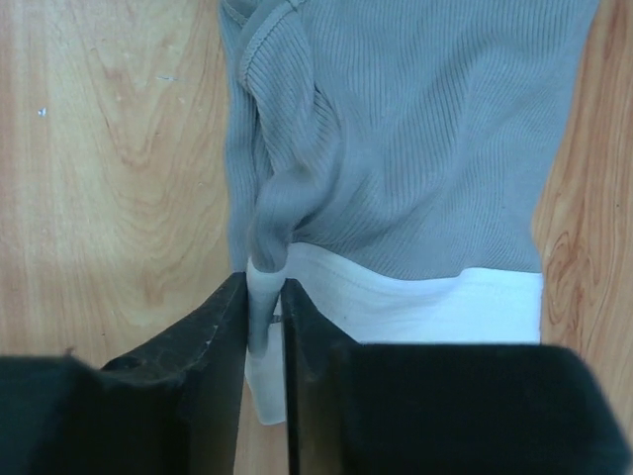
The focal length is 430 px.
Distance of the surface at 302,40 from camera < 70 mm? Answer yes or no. No.
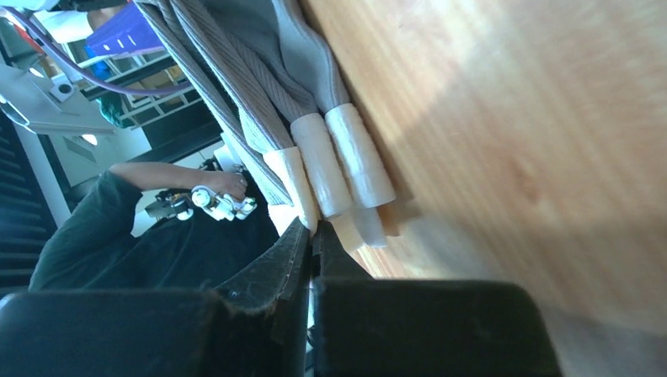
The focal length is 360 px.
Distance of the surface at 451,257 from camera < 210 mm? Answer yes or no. Yes.
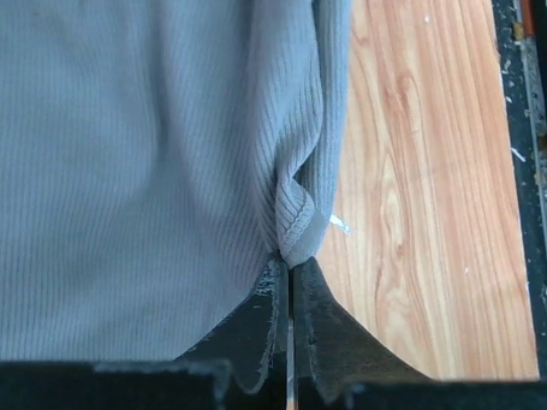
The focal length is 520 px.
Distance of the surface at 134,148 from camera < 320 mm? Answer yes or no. Yes.
